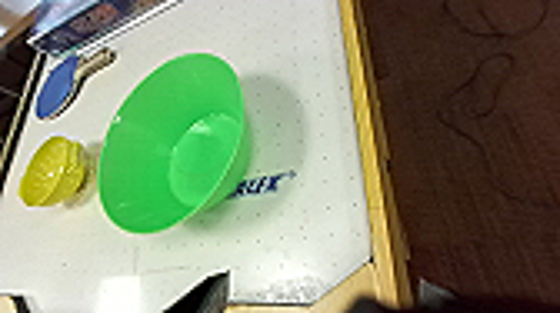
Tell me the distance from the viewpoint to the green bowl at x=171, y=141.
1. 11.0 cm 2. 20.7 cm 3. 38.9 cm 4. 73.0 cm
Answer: 3. 38.9 cm
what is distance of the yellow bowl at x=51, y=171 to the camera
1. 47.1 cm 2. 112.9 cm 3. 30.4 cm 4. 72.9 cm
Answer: 1. 47.1 cm
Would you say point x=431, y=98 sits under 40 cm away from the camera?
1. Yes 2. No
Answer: 2. No
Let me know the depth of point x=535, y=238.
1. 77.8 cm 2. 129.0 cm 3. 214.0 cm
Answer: 1. 77.8 cm
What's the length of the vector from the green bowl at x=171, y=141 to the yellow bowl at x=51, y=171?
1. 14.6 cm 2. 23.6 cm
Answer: 2. 23.6 cm
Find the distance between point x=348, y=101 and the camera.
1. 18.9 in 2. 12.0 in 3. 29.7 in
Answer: 2. 12.0 in
